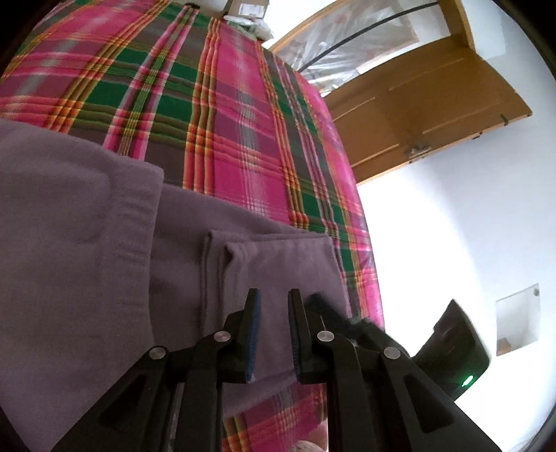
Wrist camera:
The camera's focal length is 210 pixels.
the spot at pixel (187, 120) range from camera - 18.4 centimeters
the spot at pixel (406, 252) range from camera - 131.1 centimeters
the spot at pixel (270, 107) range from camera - 30.8 centimeters
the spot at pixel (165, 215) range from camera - 13.0 centimeters
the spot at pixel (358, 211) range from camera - 43.9 centimeters
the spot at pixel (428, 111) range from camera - 97.8 centimeters
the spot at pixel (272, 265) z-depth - 18.6 centimeters
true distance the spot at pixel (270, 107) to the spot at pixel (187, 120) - 17.6 centimeters
